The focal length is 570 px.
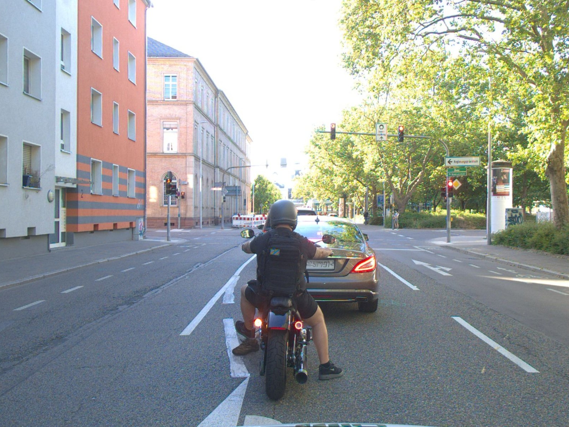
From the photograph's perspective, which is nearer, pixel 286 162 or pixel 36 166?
pixel 36 166

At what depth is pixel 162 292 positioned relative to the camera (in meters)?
11.3

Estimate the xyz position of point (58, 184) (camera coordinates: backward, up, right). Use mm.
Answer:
(-20525, 968, -7906)

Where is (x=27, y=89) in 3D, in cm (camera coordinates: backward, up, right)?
(-1895, 382, -829)

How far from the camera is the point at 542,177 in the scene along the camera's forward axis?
24.0m

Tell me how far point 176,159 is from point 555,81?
35.8 metres

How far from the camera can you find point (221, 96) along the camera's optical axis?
62320mm

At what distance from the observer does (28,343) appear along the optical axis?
7119 mm

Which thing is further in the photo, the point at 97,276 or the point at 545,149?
the point at 545,149

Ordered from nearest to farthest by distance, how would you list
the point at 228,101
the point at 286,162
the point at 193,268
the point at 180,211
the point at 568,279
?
the point at 568,279 < the point at 193,268 < the point at 180,211 < the point at 286,162 < the point at 228,101

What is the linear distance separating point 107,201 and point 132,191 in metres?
4.41

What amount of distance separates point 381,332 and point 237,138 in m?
73.9

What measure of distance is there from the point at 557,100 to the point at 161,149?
35.7m

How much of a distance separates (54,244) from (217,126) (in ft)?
134

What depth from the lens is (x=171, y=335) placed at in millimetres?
7370

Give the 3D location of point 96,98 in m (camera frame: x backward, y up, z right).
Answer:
(-24.79, 4.68, -7.97)

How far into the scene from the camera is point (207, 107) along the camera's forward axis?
56.9m

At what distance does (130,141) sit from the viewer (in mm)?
28842

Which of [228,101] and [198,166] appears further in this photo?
[228,101]

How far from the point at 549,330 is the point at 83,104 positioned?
19.6 meters

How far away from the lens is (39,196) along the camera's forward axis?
1890 cm

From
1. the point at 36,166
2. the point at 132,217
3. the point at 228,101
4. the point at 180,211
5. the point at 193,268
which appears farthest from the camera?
the point at 228,101

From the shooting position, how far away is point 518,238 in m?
22.9
